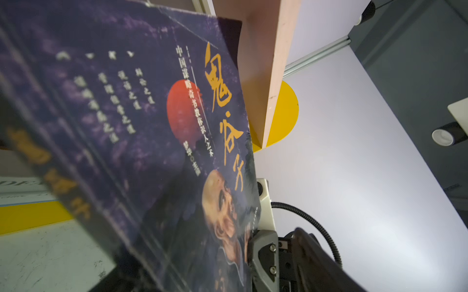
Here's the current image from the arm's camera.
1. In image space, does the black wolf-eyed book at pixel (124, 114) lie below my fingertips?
no
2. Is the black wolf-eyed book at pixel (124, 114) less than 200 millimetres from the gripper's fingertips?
yes
